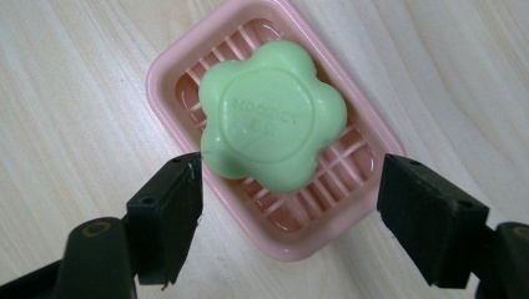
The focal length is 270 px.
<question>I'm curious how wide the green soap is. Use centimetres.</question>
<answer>5.8 cm.</answer>
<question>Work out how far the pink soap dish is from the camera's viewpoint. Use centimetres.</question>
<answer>13.8 cm.</answer>
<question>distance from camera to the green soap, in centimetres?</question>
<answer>10.8 cm.</answer>
